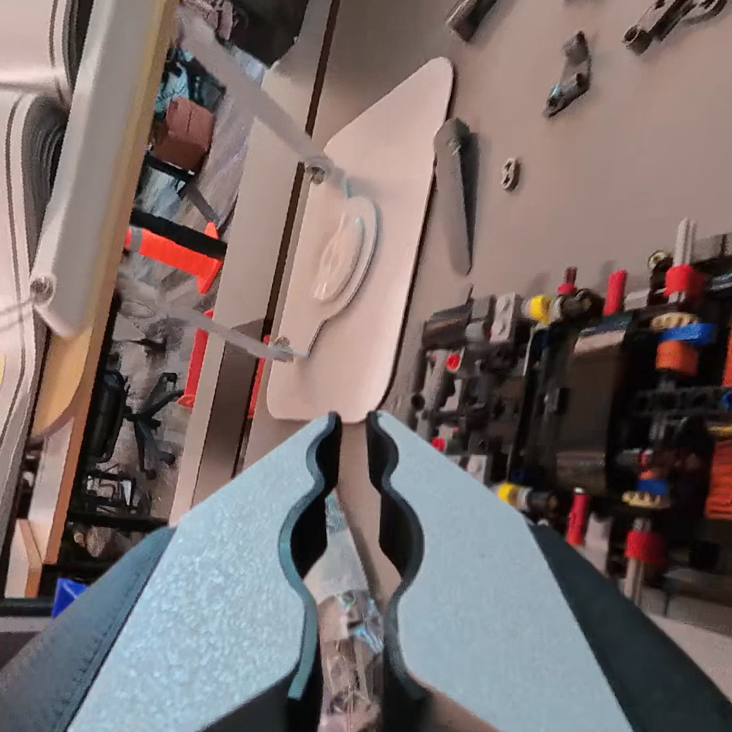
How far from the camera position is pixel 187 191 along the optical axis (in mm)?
4479

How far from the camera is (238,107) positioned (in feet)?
12.913

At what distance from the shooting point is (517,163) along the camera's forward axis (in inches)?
11.72

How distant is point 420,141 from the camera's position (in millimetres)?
378

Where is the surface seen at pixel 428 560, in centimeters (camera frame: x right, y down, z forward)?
(1.0, 3.1, 8.4)

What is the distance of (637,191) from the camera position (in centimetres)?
23.7

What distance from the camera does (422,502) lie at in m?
0.098

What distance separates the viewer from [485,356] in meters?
0.219

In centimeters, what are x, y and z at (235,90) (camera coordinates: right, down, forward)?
(-8.0, -16.1, 38.7)

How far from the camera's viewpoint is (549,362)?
19.8 centimetres

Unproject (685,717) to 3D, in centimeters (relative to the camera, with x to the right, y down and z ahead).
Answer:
(3.7, 4.1, 5.9)

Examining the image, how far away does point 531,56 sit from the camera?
0.318 m
